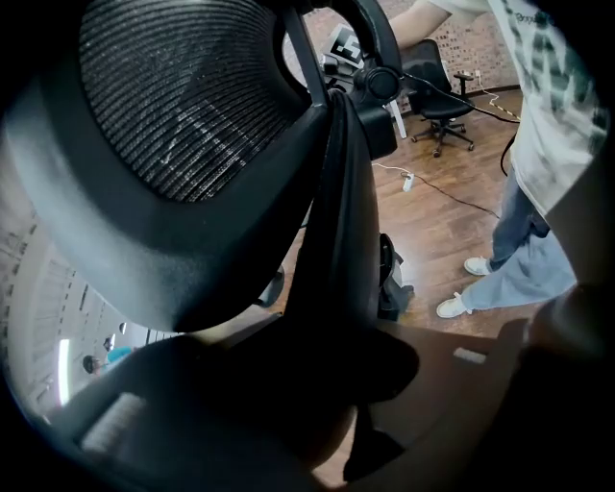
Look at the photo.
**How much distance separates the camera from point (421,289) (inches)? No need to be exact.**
31

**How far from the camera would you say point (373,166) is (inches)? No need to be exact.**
61

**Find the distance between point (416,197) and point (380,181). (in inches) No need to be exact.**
18

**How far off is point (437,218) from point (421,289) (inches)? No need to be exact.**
22

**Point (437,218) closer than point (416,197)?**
yes

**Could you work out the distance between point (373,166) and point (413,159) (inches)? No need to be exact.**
19

